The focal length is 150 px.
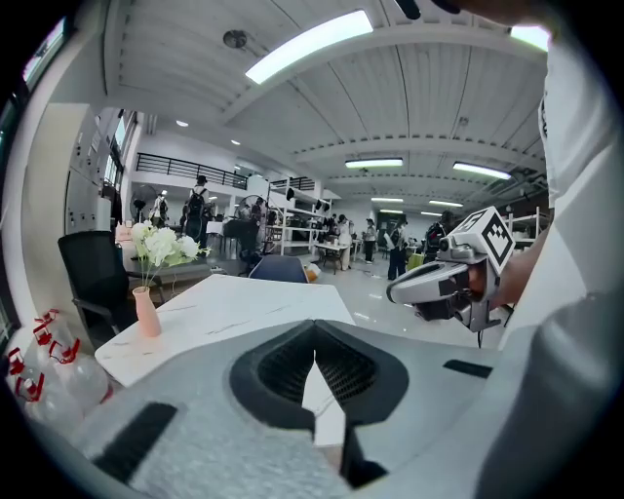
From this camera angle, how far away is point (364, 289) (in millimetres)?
2719

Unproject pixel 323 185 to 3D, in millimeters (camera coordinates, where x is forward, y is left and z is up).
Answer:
(4693, -389, 2074)

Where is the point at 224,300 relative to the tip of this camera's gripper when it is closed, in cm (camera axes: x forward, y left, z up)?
(41.4, 35.6, -16.0)

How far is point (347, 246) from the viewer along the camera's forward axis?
3803 millimetres

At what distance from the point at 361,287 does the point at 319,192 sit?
10.634ft

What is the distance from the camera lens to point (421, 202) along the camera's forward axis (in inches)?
173.17

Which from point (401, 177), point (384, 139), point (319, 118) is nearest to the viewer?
point (319, 118)

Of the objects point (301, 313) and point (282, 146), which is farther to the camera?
point (282, 146)

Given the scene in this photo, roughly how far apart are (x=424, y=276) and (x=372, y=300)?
8.100 feet

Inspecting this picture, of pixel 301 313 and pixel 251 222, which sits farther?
pixel 251 222

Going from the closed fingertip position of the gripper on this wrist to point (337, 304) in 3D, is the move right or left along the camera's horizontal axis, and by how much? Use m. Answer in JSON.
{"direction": "right", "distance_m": 0.105}

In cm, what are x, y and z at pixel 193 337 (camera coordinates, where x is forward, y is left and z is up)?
(30.0, 32.1, -24.6)

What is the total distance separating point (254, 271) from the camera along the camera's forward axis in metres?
1.054

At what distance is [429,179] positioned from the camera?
3387 millimetres

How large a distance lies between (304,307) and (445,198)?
20.955 ft

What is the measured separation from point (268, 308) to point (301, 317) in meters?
0.133

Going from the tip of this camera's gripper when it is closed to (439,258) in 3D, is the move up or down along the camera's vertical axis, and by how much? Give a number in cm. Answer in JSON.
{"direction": "up", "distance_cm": 3.5}

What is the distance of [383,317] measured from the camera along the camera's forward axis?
5.952ft

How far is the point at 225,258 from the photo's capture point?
287.9 cm

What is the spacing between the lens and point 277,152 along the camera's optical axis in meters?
3.050

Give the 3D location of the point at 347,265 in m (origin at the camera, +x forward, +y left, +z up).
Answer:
(4.023, -1.004, -0.500)

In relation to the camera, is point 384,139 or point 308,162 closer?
point 384,139

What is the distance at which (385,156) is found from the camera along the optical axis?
9.328ft

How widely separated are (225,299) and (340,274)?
10.707 ft

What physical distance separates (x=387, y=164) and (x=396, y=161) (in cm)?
20.6

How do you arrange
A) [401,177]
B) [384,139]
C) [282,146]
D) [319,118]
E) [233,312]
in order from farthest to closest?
[401,177], [282,146], [384,139], [319,118], [233,312]

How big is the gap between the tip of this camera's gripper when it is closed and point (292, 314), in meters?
0.446
